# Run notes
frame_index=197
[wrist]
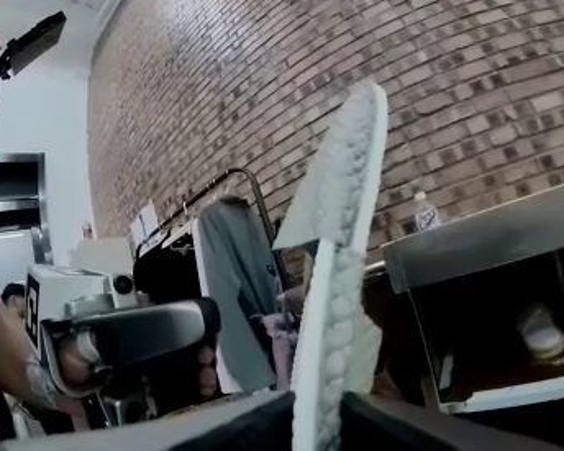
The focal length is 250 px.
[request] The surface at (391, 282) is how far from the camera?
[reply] I'd estimate 36.6 cm.
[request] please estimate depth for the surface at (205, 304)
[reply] The surface at (205, 304) sits about 14.1 cm away.
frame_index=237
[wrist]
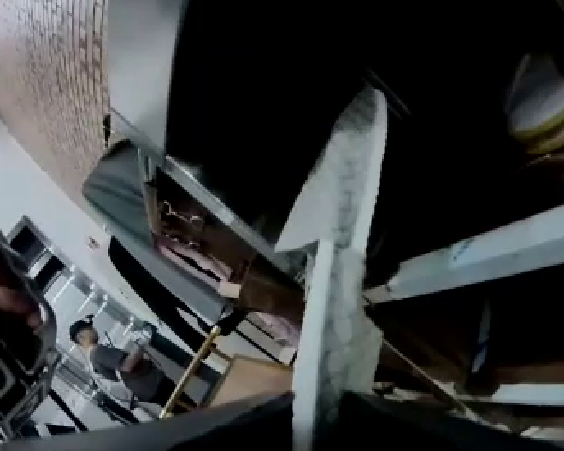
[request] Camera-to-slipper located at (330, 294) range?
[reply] It's about 9.1 cm away.
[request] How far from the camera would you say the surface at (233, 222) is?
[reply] I'd estimate 23.3 cm.
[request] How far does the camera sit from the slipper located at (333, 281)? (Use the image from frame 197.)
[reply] The depth is 9.6 cm.
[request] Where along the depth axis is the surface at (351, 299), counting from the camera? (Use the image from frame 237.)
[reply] It's about 9.1 cm away.
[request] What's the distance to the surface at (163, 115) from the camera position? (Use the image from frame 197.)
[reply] Estimated at 165.3 cm.
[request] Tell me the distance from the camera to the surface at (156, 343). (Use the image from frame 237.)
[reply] That's 258.9 cm.
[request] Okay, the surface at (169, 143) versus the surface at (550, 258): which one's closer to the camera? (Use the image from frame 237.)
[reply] The surface at (550, 258), by the look of it.
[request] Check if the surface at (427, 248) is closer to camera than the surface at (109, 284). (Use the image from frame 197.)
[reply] No.
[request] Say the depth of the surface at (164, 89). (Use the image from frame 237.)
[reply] 15.6 cm or so.
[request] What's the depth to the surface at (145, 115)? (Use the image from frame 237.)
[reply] Somewhere near 18.8 cm.
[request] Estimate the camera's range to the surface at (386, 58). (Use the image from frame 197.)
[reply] Around 79.9 cm.
